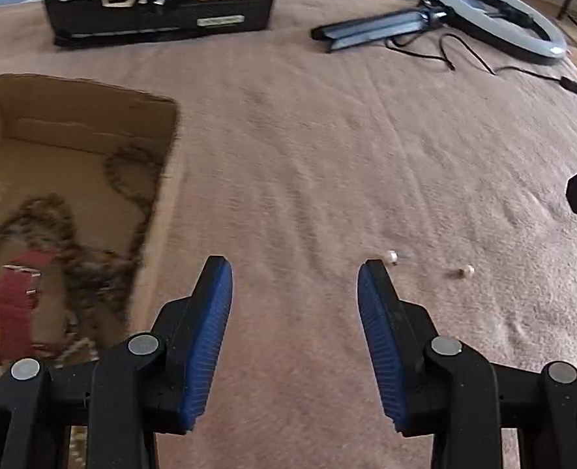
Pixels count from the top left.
From the camera, how far is the spot at pixel (521,393) (inches)?
Answer:
2.7 inches, roughly.
From the camera, how far is the cardboard box near (83,92) (inches)?
Answer:
8.9 inches, roughly.
From the camera, how far is the spot at pixel (180,321) (inches)?
Answer:
3.6 inches, roughly.
